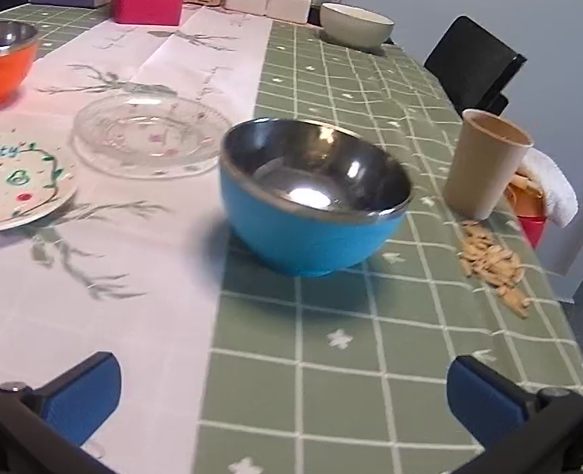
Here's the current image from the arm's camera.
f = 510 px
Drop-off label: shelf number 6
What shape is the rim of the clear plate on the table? Round
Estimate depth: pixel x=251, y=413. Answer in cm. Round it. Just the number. 24
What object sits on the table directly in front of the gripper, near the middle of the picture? It is a blue bowl with a shiny metallic inside.
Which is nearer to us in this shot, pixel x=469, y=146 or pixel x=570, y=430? pixel x=570, y=430
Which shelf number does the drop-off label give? The label gives shelf number 6.
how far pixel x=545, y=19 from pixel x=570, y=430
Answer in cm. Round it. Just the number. 136
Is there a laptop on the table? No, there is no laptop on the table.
